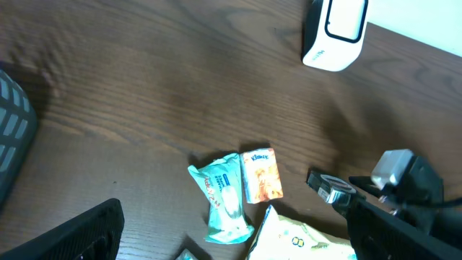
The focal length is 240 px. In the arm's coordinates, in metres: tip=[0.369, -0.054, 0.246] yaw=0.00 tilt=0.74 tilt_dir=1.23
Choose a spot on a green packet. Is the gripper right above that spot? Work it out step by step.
Green packet: at (217, 177)
Where the gripper would land: (180, 193)
Gap right in the image ≈ 0.046 m
Gap up in the image ≈ 0.023 m
Image right, in the arm's axes = (cos(yaw), sin(yaw)) = (cos(0.00), sin(0.00)) = (1.000, 0.000)
Image up, in the arm's axes = (-sin(yaw), cos(yaw)) = (0.000, 1.000)
Move = gap right * image right + gap up * image up = 0.046 * (1.000, 0.000) + 0.023 * (0.000, 1.000) = (0.046, 0.023) m
Goal = tip + move = (0.369, -0.054) + (0.046, 0.023) = (0.415, -0.031) m
Length of the move = sqrt(0.046^2 + 0.023^2) = 0.051 m
Lined up (within 0.02 m)? 0.051 >= 0.02, so no
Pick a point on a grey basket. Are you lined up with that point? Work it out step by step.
Grey basket: at (18, 118)
Where the gripper would land: (180, 193)
Gap right in the image ≈ -0.174 m
Gap up in the image ≈ 0.077 m
Image right, in the arm's axes = (cos(yaw), sin(yaw)) = (cos(0.00), sin(0.00)) = (1.000, 0.000)
Image up, in the arm's axes = (-sin(yaw), cos(yaw)) = (0.000, 1.000)
Move = gap right * image right + gap up * image up = -0.174 * (1.000, 0.000) + 0.077 * (0.000, 1.000) = (-0.174, 0.077) m
Goal = tip + move = (0.369, -0.054) + (-0.174, 0.077) = (0.195, 0.023) m
Length of the move = sqrt((-0.174)^2 + 0.077^2) = 0.190 m
Lined up (within 0.02 m)? 0.190 >= 0.02, so no
